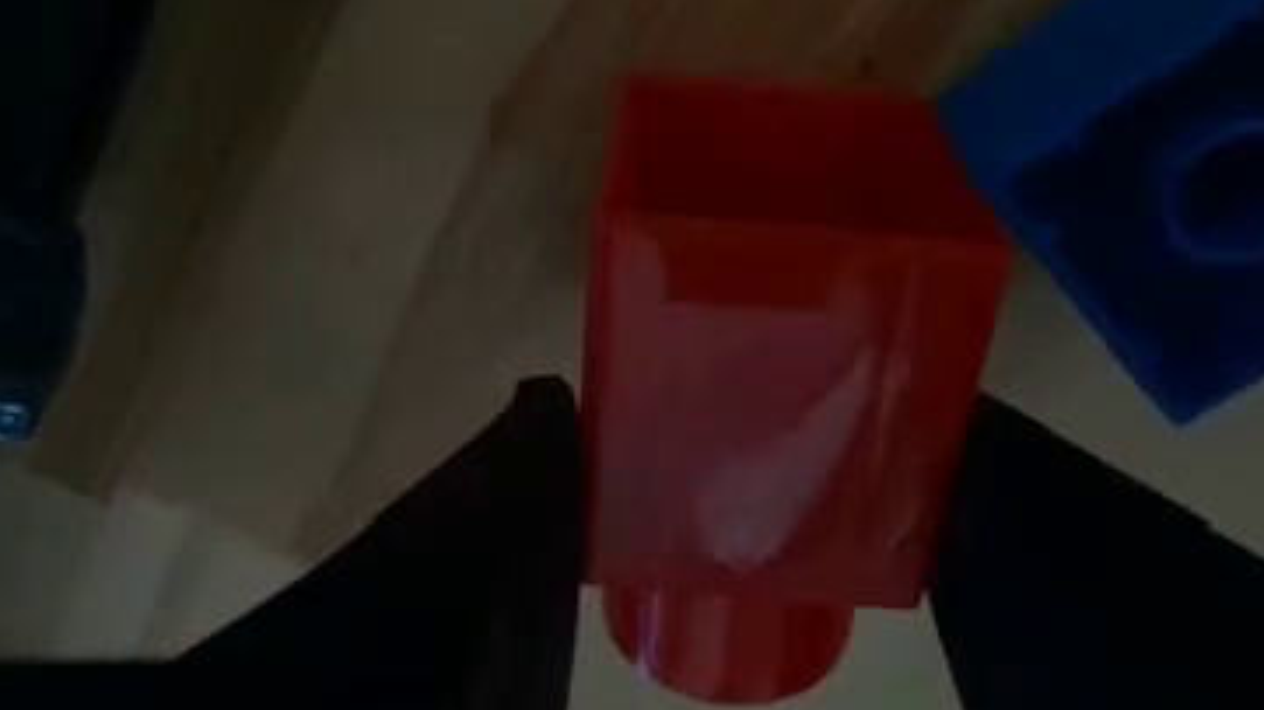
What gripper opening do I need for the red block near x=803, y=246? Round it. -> It measures about 3 cm.
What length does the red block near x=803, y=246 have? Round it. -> 6 cm or so.
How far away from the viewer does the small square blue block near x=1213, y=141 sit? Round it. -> Maybe 9 cm.
